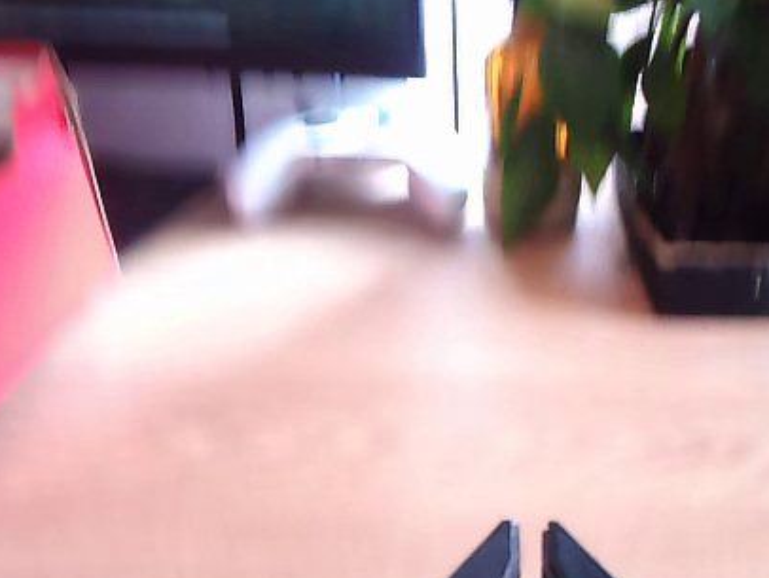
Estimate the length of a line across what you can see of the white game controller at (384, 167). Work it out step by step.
Physical size ≈ 14.9 cm
Opposite edges: (236, 162), (465, 171)
Size in pixels = √((465 − 236)² + (171 − 162)²) = 229 px
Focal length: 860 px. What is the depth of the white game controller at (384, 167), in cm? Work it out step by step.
Depth = focal length × physical size ÷ size in pixels = 860 × 14.9 ÷ 229 = 56.0 cm
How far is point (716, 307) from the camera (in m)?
0.447
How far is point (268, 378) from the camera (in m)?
0.405
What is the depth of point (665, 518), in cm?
32.7
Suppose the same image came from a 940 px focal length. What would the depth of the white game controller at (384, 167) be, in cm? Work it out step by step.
Depth = focal length × physical size ÷ size in pixels = 940 × 14.9 ÷ 229 = 61.2 cm
